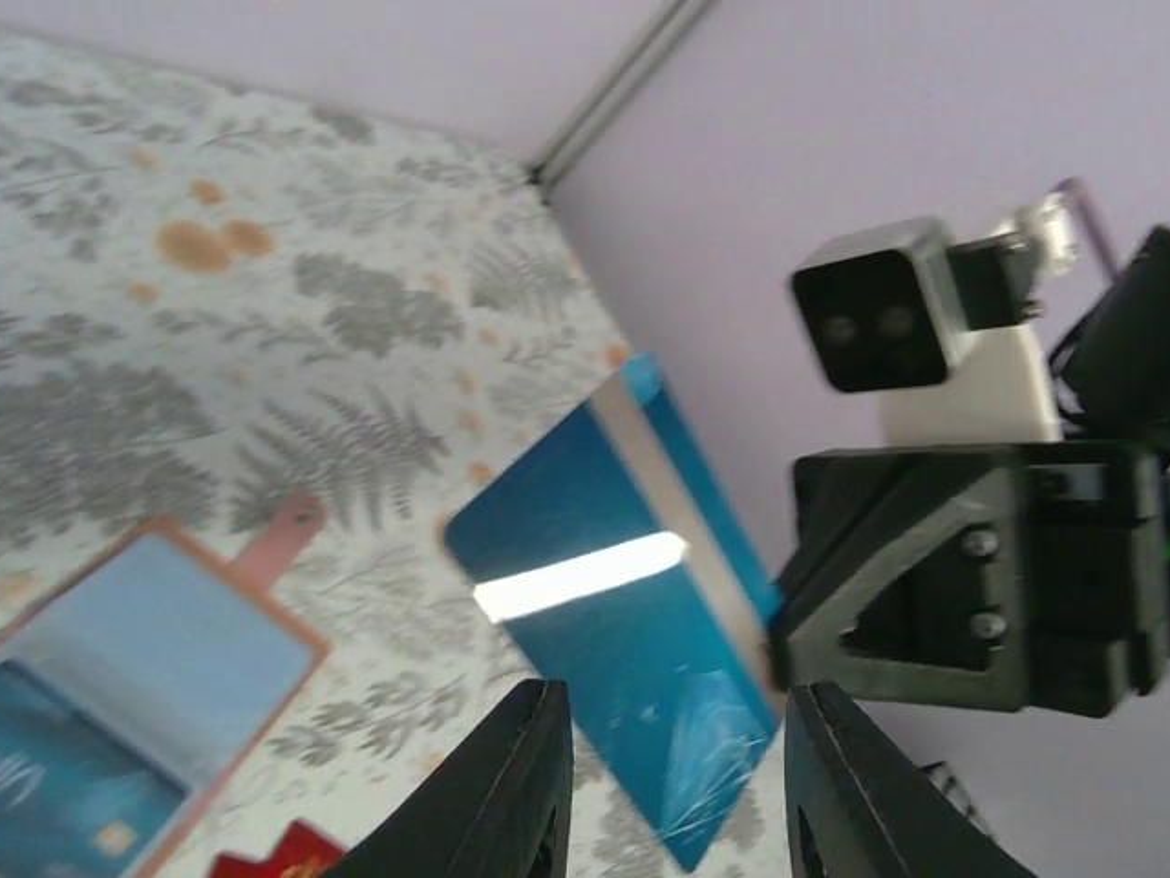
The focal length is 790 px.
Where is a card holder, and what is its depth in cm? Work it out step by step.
Position in the image: (74, 739)
Endpoints: (41, 604), (196, 812)
Span in pixels = √((196 - 41)² + (812 - 604)²) = 259 px
Actual span ≈ 10.6 cm
Depth = focal length × actual span / span in pixels = 790 × 10.6 / 259 = 32.3 cm
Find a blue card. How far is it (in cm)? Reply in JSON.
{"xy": [602, 549], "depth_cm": 14.0}
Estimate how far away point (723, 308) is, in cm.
78.5
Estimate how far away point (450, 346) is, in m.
0.586
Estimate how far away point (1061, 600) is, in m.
0.205
